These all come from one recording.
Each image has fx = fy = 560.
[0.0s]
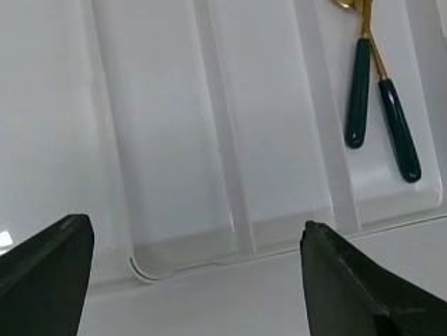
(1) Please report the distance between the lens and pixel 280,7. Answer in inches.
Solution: Its depth is about 16.9 inches.
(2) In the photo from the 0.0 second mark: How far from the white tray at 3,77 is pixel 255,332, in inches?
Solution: Somewhere around 9.7 inches.
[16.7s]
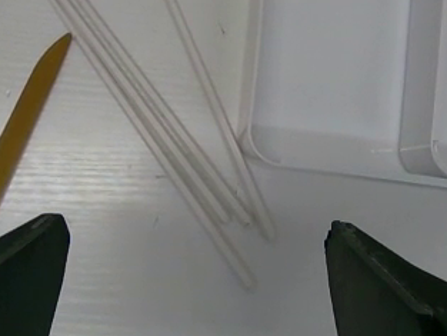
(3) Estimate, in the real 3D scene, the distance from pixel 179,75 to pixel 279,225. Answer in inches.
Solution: The distance is about 4.3 inches.
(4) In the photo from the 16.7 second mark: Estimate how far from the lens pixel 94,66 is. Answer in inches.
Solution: It's roughly 13.1 inches from the lens.
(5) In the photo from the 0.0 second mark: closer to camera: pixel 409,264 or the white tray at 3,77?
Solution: It looks like the white tray at 3,77 is nearer.
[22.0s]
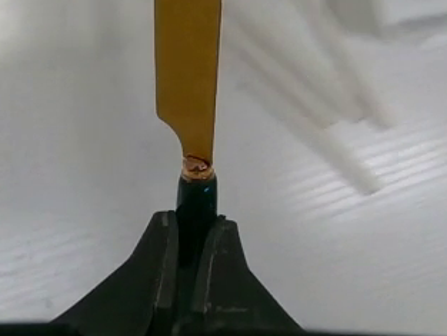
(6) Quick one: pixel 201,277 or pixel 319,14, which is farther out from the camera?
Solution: It would be pixel 319,14.
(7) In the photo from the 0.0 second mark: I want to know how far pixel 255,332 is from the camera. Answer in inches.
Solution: It's roughly 15.9 inches from the lens.
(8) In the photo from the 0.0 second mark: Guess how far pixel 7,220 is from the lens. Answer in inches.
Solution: Its depth is about 14.1 inches.
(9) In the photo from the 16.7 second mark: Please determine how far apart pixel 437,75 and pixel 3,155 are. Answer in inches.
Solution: approx 10.0 inches
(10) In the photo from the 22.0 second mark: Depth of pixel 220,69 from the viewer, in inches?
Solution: Roughly 9.2 inches.
